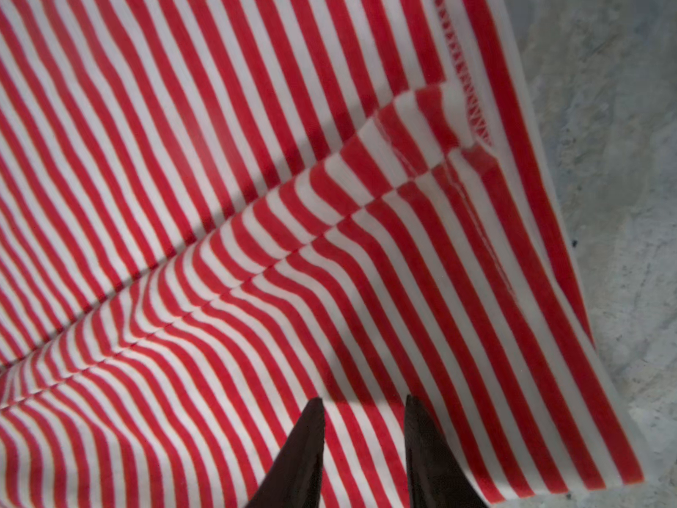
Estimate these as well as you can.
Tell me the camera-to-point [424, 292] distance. Seen from the camera, point [424, 292] lies at a depth of 8.9 cm.
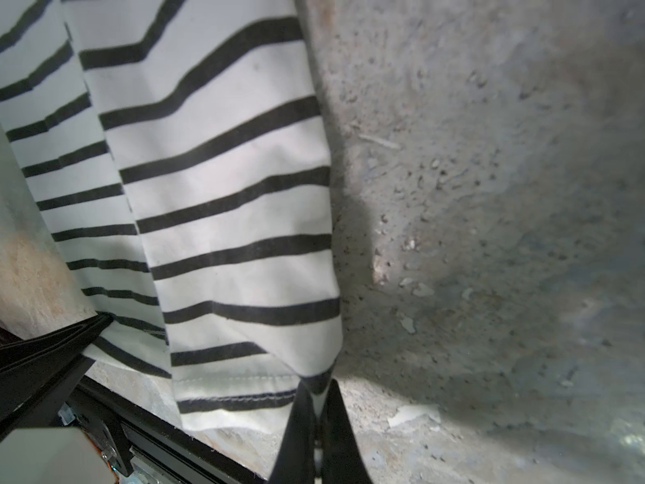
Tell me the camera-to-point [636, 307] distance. Seen from the camera, point [636, 307] lies at a depth of 6.2 cm.
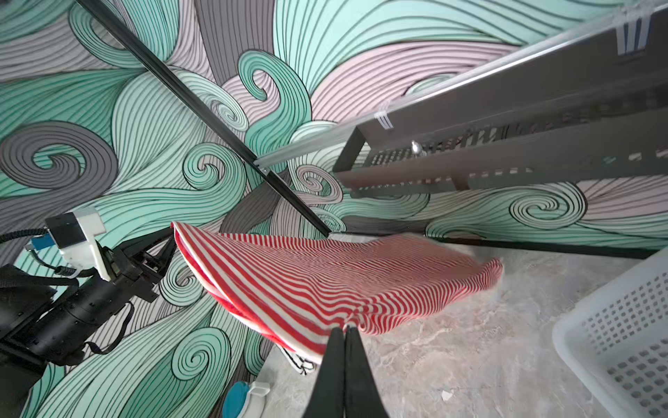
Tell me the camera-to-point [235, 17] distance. Seen from the camera, point [235, 17] lies at a depth of 42.9 cm.
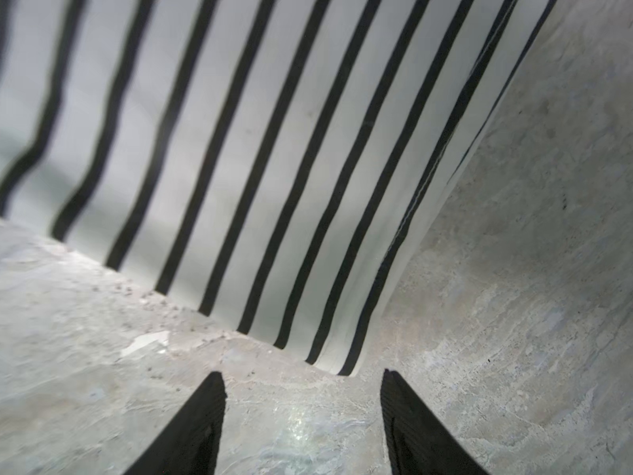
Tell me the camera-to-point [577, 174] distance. Seen from the camera, point [577, 174] lies at a depth of 15.7 cm.
